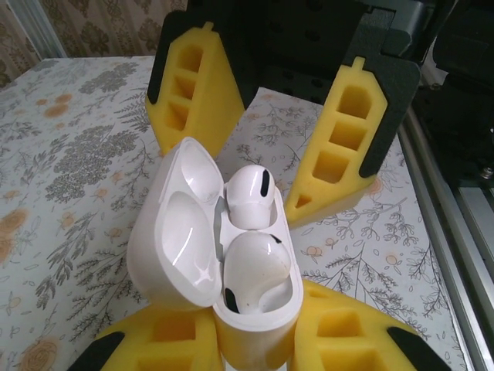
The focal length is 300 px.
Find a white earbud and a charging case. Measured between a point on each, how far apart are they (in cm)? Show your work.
White earbud: pixel (258, 264), depth ≈ 6.6 cm
Charging case: pixel (182, 235), depth ≈ 6.2 cm
Difference in the image plane ≈ 1.7 cm
Depth difference = 6.6 - 6.2 = 0.4 cm
Distance = sqrt(difference in the image plane^2 + depth difference^2) = sqrt(1.7^2 + 0.4^2) = 1.7 cm
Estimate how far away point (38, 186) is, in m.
0.373
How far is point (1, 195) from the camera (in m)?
0.366
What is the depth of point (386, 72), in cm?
9.8
